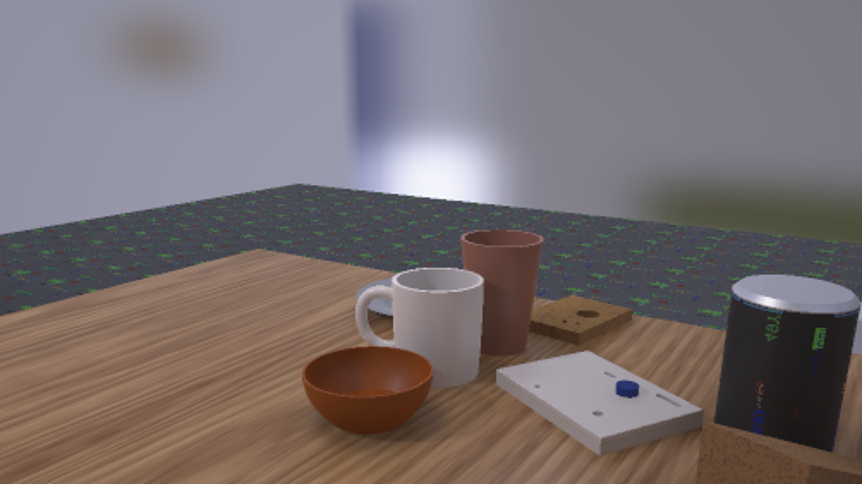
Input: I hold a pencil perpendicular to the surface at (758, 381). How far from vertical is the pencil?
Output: 90 deg
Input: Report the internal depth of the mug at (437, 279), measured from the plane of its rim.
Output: 8cm
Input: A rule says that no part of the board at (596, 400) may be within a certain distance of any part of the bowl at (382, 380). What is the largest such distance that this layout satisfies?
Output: 7cm
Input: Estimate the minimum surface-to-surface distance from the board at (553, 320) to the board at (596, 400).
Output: 5cm
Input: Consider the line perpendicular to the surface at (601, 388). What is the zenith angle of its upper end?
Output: 0 deg
